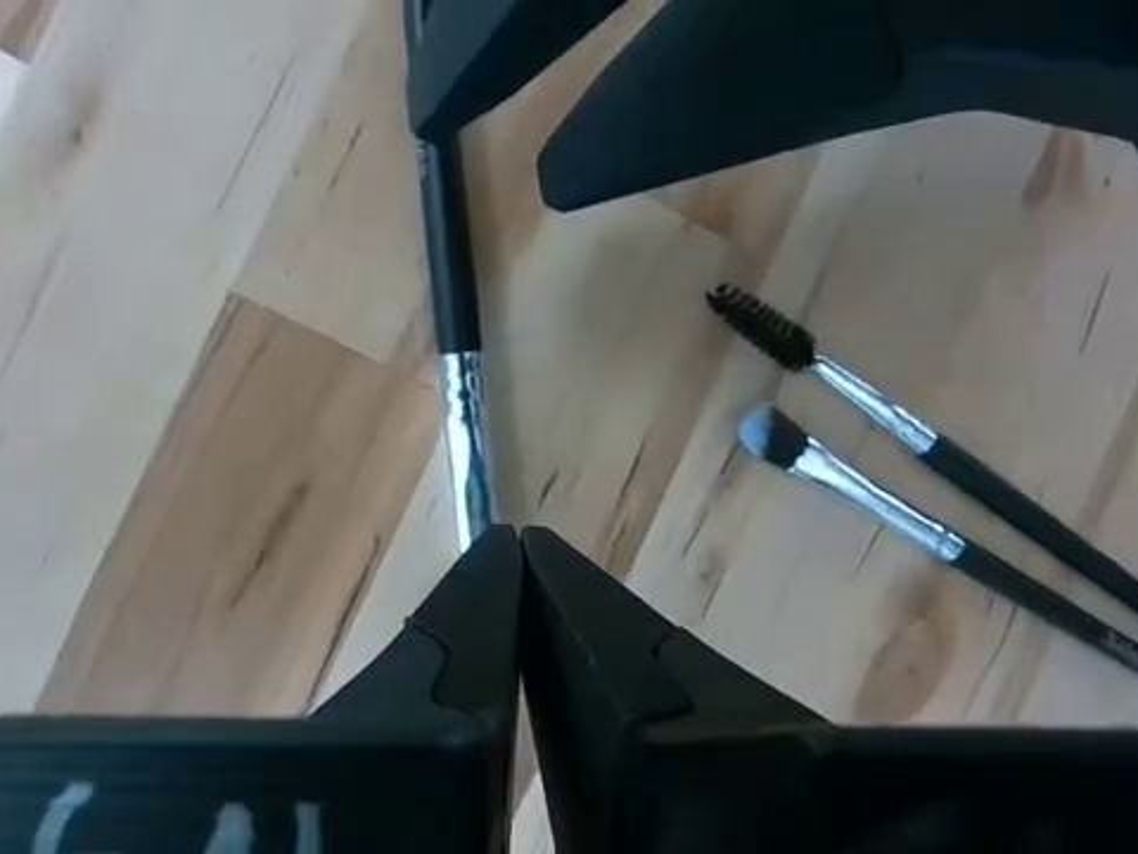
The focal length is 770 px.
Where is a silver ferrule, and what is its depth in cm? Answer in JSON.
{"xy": [909, 428], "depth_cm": 15.0}
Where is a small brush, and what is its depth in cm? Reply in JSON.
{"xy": [771, 437], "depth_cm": 14.5}
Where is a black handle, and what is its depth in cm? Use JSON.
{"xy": [1008, 582], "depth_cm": 15.7}
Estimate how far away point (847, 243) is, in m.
0.149
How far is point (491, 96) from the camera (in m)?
0.096
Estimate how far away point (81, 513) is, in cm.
12.9
